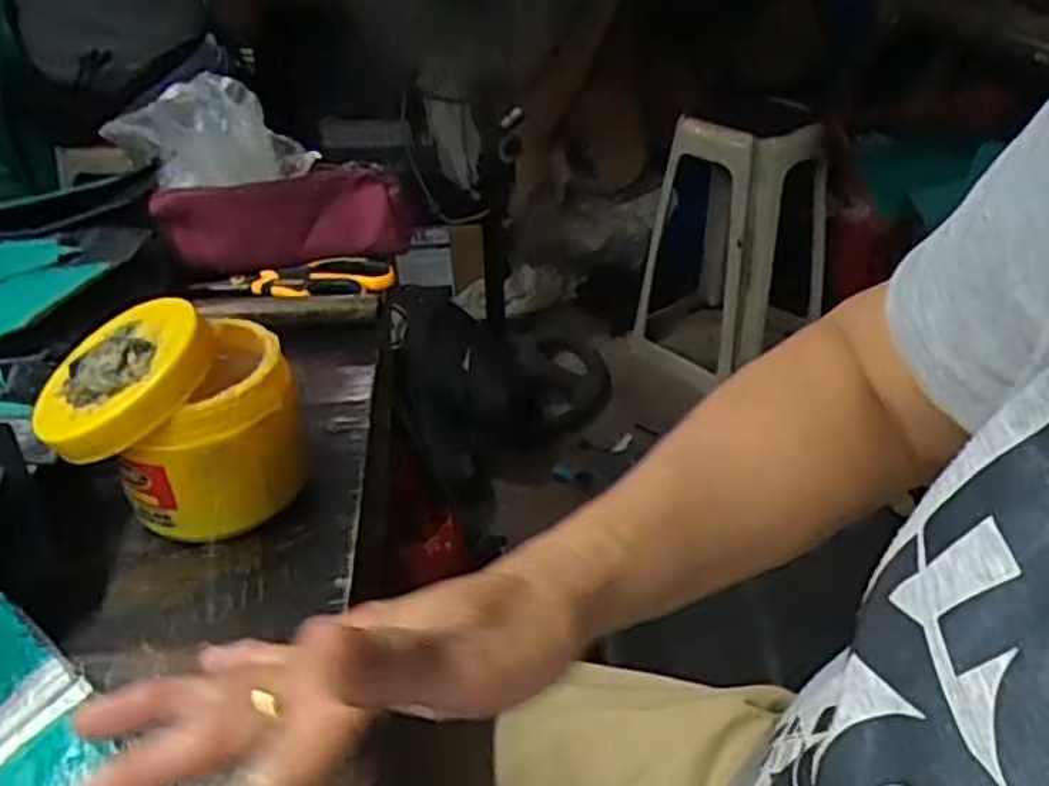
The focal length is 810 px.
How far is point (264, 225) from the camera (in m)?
0.664
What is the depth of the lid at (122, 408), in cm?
39.8
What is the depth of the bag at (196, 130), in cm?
64.4
